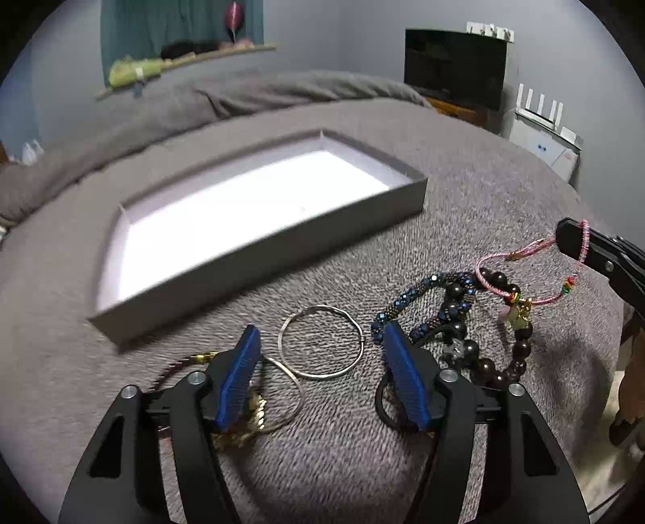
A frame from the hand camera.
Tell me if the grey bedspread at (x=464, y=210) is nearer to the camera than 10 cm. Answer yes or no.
no

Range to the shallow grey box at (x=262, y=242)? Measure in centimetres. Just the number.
14.4

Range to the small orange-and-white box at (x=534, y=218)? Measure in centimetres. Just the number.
small orange-and-white box not found

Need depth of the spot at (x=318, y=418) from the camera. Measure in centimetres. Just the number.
10.3

